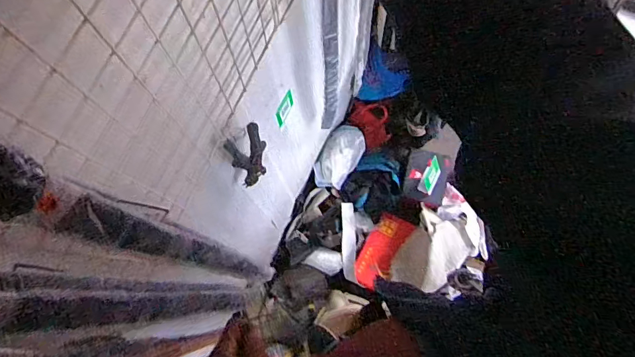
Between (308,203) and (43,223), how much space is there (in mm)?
1544

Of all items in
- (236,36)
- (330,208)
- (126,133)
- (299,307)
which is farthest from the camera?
(330,208)

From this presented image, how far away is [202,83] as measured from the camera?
588 millimetres

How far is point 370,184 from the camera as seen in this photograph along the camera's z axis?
1.831 metres

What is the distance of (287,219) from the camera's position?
5.601 feet

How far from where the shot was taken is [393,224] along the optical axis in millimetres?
1783

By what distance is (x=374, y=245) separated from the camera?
5.813 ft

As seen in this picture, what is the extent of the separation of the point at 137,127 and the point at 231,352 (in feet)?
0.919

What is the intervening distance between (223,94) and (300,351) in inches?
43.91

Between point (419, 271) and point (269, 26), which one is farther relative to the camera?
point (419, 271)

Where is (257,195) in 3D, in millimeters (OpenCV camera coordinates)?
(-172, 49, 1236)

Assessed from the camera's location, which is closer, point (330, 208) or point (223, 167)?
point (223, 167)

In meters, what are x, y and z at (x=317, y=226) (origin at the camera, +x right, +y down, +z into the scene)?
(0.001, 0.202, 1.805)

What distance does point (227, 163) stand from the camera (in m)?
0.939

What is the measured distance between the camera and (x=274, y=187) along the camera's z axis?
136.8cm

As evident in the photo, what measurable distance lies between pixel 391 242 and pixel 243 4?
1.322 metres

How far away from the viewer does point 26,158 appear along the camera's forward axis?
0.269 metres

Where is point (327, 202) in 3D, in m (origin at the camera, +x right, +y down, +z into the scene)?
(0.041, 0.103, 1.831)

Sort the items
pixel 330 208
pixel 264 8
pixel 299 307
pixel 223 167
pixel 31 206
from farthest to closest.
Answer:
pixel 330 208 > pixel 299 307 > pixel 223 167 > pixel 264 8 > pixel 31 206

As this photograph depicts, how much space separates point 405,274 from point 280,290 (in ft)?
1.660

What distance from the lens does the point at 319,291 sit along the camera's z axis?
5.573 ft

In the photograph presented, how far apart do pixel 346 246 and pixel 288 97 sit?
32.66 inches

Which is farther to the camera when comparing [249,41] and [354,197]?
[354,197]
